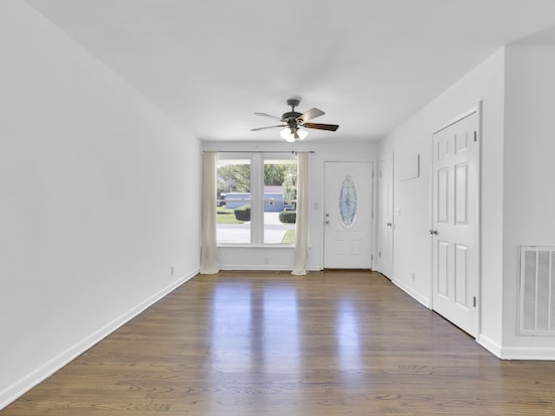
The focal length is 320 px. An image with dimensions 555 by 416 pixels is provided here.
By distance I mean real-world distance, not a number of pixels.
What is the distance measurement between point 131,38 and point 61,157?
3.51 feet

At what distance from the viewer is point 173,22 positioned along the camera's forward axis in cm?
234

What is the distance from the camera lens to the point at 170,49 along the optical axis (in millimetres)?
2740

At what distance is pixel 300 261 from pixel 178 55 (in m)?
4.23

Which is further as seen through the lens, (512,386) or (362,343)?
(362,343)

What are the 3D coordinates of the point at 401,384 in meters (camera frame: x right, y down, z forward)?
(0.87, 1.23, 2.16)

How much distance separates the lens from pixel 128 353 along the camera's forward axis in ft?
9.04

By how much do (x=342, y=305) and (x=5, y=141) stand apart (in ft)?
11.7

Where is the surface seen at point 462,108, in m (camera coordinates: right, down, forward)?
(1.87, -1.01, 3.12)

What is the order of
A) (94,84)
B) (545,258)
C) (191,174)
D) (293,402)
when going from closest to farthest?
(293,402)
(545,258)
(94,84)
(191,174)

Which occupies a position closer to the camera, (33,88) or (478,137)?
(33,88)

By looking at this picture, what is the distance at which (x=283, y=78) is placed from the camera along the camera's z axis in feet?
10.6

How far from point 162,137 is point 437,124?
11.6 ft

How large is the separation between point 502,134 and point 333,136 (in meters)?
3.45

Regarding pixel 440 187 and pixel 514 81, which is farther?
pixel 440 187

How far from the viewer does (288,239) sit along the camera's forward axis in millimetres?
6384

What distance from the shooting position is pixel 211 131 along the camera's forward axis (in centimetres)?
552

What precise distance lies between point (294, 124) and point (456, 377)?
118 inches

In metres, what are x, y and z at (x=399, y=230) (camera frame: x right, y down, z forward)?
(1.96, 0.36, 5.00)

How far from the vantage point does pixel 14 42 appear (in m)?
2.12

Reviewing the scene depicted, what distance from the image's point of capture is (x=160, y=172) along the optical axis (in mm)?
4393

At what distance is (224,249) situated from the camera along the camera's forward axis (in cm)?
637

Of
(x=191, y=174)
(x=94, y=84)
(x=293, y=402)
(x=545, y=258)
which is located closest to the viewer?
(x=293, y=402)
